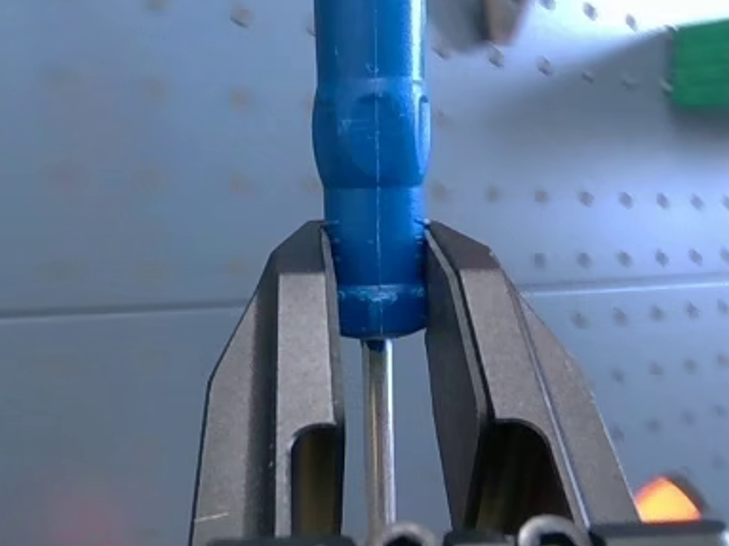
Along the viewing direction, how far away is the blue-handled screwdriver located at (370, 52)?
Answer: 0.161 m
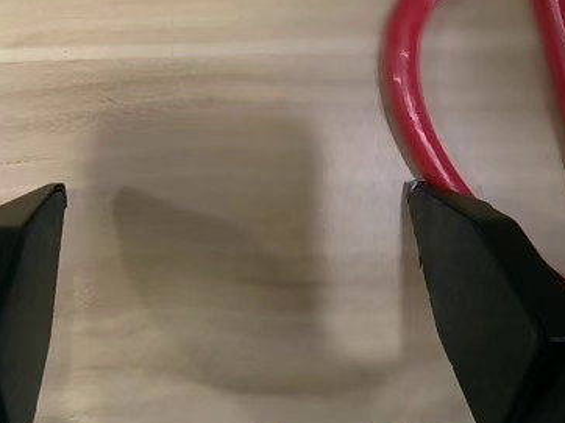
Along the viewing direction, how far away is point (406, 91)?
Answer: 0.139 m
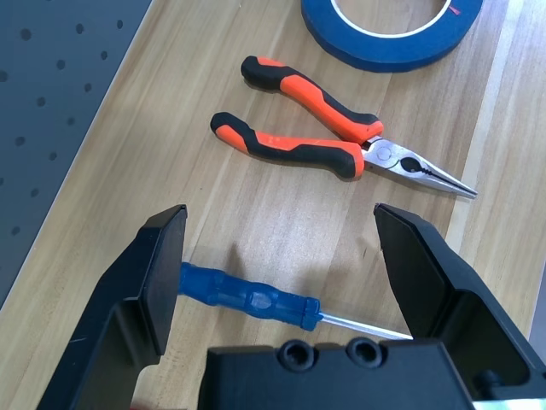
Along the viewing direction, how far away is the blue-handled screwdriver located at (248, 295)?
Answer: 0.192 m
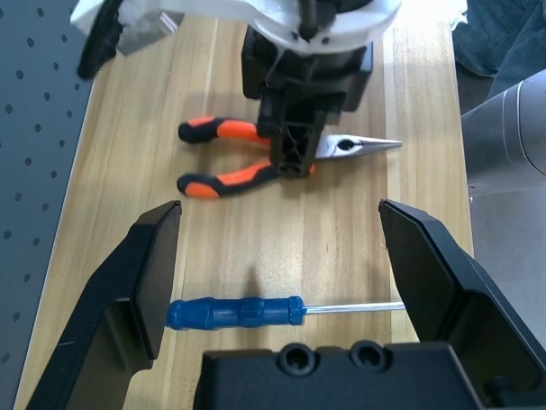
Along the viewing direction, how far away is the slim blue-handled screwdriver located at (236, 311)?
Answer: 0.229 m
